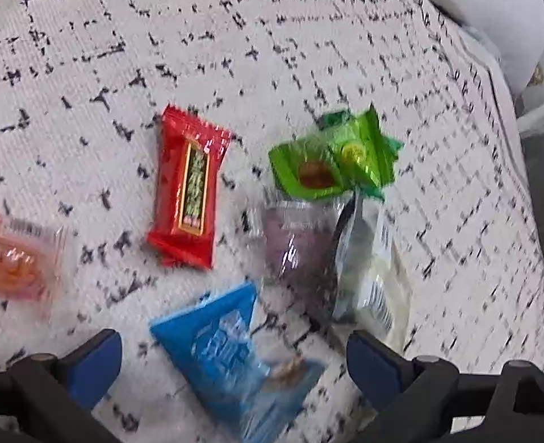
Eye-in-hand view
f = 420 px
1. Who's farther from the camera here, the blue wrapper at (x=239, y=361) or the red bar at (x=188, y=192)? Answer in JSON.
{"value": "red bar"}
2. Distance from camera to the surface at (x=482, y=50): does it exceed 30 centimetres? Answer in JSON.
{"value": true}
3. What's the camera depth reading for the surface at (x=75, y=314) (cm)? Answer in JSON.
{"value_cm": 14.1}
4. Is the surface at (x=344, y=419) less than 40 centimetres out from the lens? Answer in JSON.
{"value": true}
5. Need to know the nearer one: the surface at (x=321, y=269) or the surface at (x=20, y=356). Answer in JSON.
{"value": "surface at (x=20, y=356)"}
